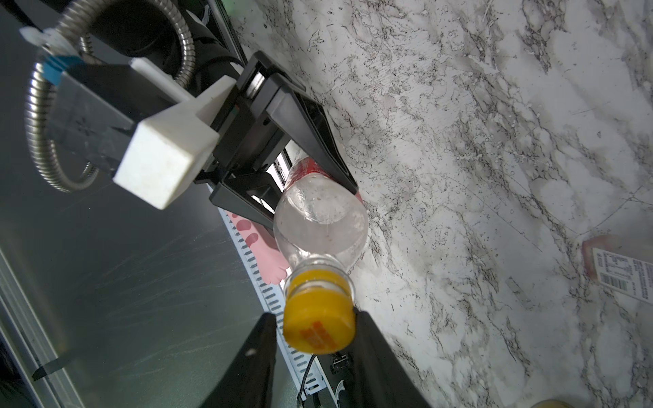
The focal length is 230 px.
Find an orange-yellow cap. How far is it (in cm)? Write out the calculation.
Location: (318, 313)
Endpoints: (284, 311), (353, 311)
Size in pixels = 353 - 284 = 69 px
True size ≈ 2.5 cm
Depth = focal length · true size / size in pixels = 230 · 2.5 / 69 = 8.3 cm
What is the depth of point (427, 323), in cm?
35.6
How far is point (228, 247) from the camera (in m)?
0.358
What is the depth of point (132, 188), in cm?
9.0
